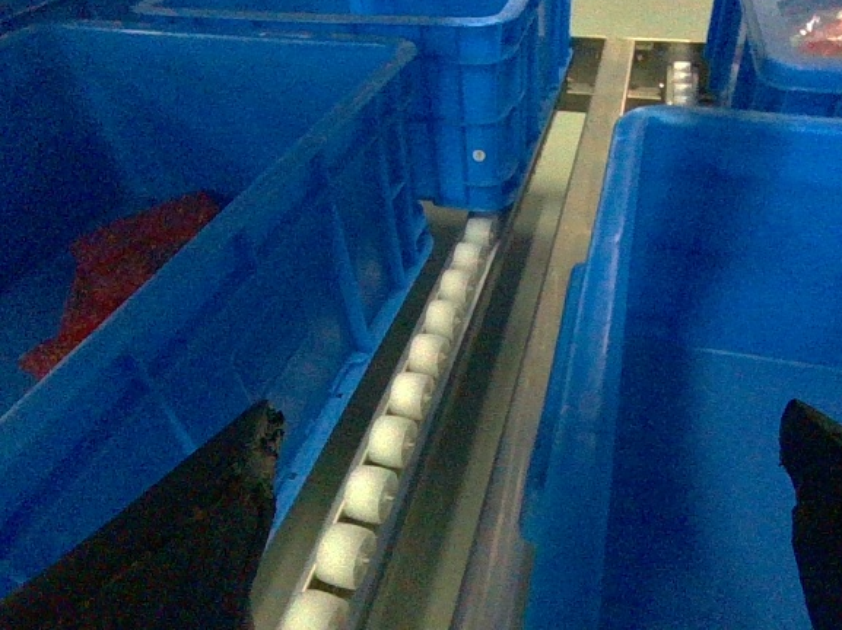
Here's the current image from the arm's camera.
Operator: For the fingers to point straight at the white roll at (x=348, y=546), how much horizontal and vertical travel is needed? No need to be exact.
Robot: left by 3 inches / down by 8 inches
Operator: tool tip to the blue crate at (x=756, y=273), distance please
No need to be exact.
Robot: ~11 inches
Operator: how far ahead along the gripper direction is the white roll at (x=348, y=546)
No need to be exact.
Robot: ~5 inches
